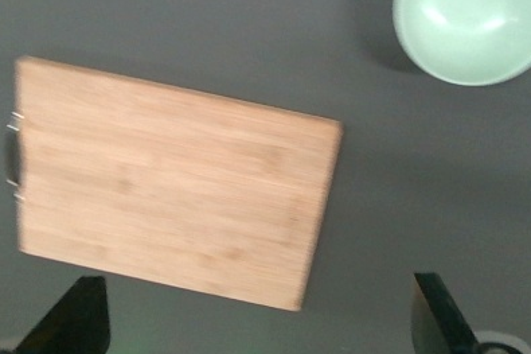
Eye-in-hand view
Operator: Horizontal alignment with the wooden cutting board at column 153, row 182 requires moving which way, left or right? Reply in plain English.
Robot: In the photo, the wooden cutting board at column 153, row 182 is found to the left of the gripper.
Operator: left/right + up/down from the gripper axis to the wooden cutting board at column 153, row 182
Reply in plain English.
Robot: The in-plane displacement from the gripper axis to the wooden cutting board at column 153, row 182 amounts to 0.141m left and 0.049m down.
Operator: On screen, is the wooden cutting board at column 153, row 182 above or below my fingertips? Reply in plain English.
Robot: In the picture, the wooden cutting board at column 153, row 182 is above the fingertips.
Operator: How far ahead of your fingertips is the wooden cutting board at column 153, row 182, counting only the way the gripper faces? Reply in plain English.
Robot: The forward offset of the wooden cutting board at column 153, row 182 from the gripper's fingertips along the tool axis is 0.392m.
